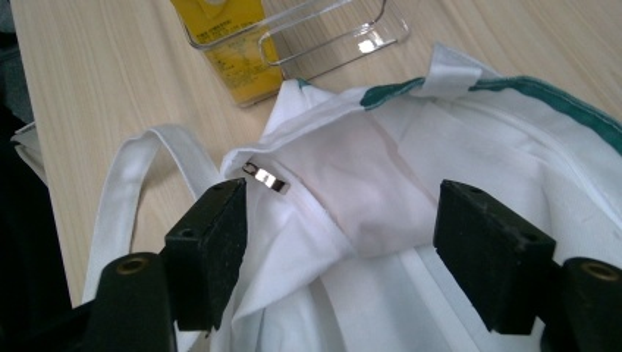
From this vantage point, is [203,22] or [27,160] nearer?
[203,22]

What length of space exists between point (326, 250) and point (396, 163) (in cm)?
7.9

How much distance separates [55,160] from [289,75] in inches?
7.80

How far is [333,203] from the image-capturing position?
19.7cm

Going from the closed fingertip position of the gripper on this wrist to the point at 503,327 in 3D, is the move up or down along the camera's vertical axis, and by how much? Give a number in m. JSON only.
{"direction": "down", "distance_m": 0.028}

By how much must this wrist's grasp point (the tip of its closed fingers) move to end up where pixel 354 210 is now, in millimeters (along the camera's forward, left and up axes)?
(77, -17, -14)

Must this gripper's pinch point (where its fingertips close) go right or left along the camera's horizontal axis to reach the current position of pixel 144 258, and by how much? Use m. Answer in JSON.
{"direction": "left", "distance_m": 0.043}

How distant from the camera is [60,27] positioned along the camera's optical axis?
0.288 metres

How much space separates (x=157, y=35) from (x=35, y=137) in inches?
8.84

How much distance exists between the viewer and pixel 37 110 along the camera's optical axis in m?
0.265

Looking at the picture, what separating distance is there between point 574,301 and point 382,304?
0.519ft

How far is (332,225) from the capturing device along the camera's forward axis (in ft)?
0.598

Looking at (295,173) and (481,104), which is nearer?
(481,104)

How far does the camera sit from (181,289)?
0.069m

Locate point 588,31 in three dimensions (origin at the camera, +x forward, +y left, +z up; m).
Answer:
(0.243, -0.213, 0.111)

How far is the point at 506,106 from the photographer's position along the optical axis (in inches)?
6.89

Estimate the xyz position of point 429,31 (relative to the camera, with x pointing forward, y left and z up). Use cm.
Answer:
(25.3, -9.4, 11.5)

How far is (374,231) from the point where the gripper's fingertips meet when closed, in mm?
82

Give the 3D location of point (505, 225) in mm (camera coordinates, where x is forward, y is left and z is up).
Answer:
(71, -44, -11)

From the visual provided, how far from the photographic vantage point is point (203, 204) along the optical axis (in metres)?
0.083

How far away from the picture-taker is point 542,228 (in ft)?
0.559

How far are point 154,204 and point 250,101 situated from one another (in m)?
0.104

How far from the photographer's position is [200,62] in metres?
0.264

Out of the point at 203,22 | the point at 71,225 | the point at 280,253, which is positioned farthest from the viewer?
the point at 71,225

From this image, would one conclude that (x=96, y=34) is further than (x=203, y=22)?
Yes

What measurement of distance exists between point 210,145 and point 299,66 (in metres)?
0.094

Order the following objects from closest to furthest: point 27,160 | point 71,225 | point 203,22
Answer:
1. point 203,22
2. point 71,225
3. point 27,160
